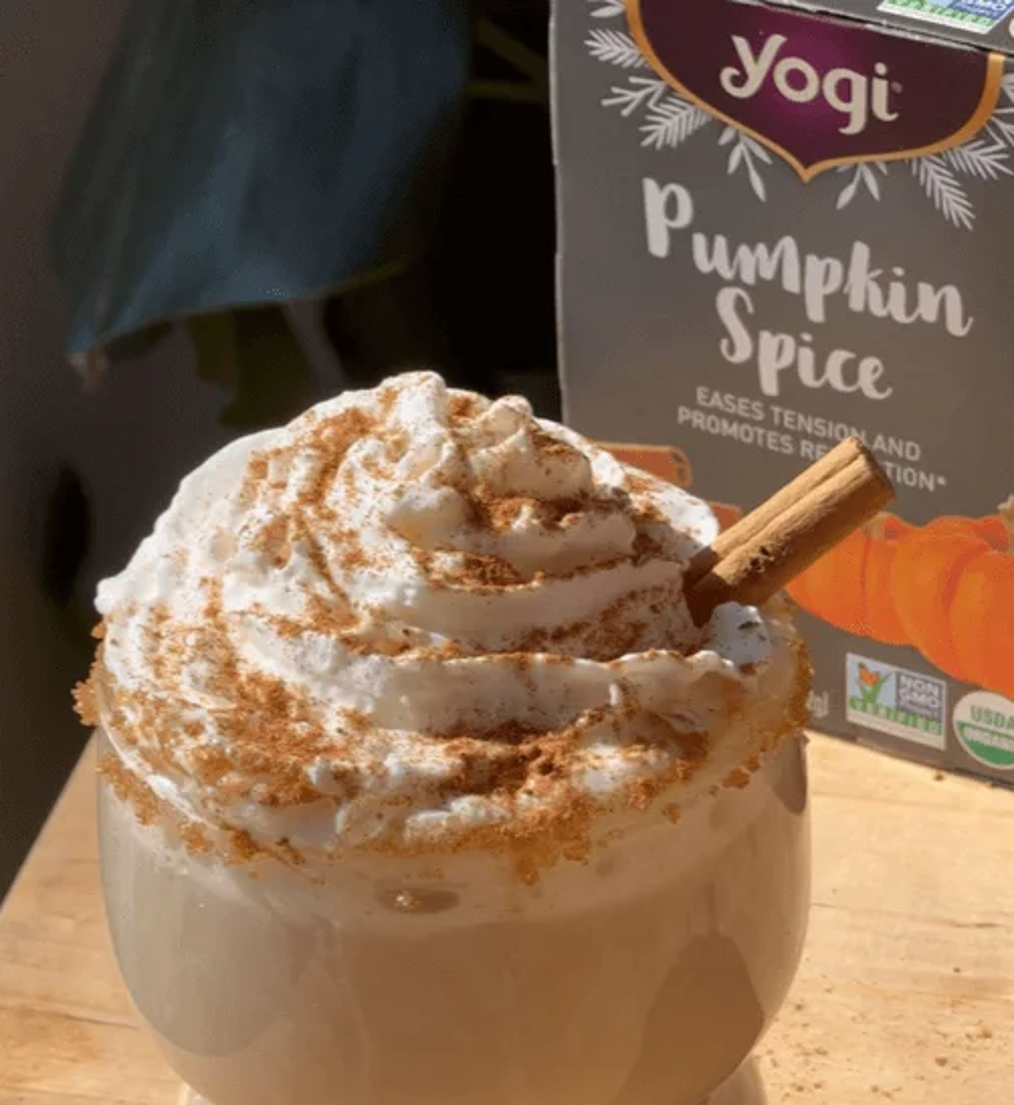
From where the picture was taken, the non-gmo project verified seal located at (895, 701) is about 488 mm away.
The whipped cream swirl located at (431, 633) lies at roughly 362 mm from the camera.
The z-distance from the camera to the yogi logo located at (810, 83) is 439 mm.
The Euclidean distance from the whipped cream swirl located at (431, 633) to the non-gmo project verified seal located at (895, 701) measures 146 mm.
The distance from the camera to the cinnamon stick located at (788, 530) is 386 mm.
